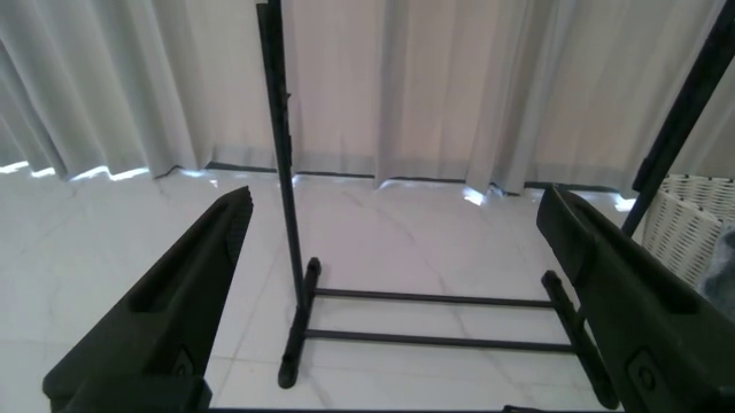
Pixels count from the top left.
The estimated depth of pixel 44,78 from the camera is 1.4 m.
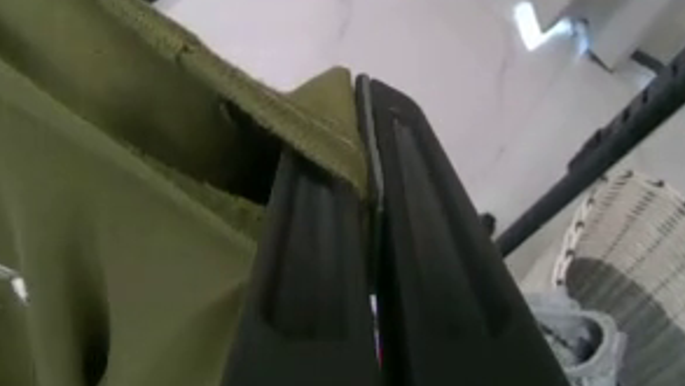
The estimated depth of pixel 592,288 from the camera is 1.0 m.
